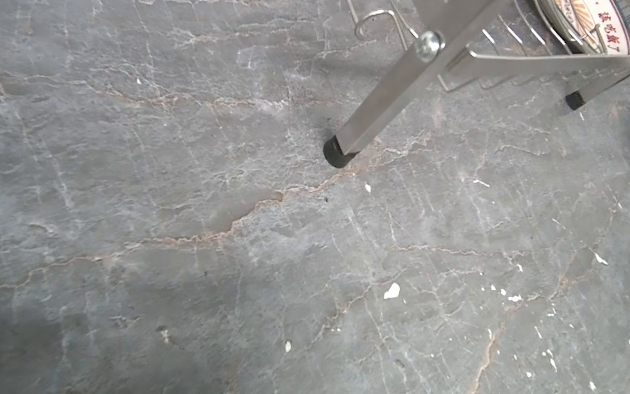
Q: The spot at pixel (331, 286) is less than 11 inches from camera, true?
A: Yep
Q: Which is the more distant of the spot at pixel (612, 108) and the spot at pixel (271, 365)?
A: The spot at pixel (612, 108)
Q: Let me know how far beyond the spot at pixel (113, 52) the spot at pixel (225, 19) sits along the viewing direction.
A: 1.5 inches
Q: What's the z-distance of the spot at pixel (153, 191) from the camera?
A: 6.2 inches
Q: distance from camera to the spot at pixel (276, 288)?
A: 6.6 inches
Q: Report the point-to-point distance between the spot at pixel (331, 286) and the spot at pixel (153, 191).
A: 3.5 inches
